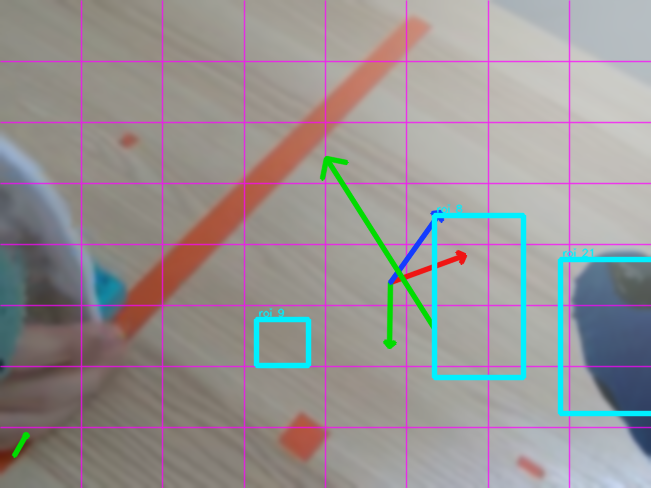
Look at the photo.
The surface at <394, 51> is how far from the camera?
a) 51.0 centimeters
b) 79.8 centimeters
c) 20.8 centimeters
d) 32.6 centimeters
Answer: a)
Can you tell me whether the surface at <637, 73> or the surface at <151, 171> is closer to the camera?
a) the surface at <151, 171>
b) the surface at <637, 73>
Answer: a)
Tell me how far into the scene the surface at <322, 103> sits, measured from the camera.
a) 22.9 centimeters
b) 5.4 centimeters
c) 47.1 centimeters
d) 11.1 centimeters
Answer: c)
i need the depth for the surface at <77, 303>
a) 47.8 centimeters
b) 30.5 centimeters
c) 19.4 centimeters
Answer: b)
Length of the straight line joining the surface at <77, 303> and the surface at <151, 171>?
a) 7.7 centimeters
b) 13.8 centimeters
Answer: b)
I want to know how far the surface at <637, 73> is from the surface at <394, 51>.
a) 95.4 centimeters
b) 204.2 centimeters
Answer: a)
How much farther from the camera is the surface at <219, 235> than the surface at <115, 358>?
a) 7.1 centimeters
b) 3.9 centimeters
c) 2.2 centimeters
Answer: a)
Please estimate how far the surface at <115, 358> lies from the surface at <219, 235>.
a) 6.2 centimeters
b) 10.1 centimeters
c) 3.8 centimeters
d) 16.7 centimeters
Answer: b)
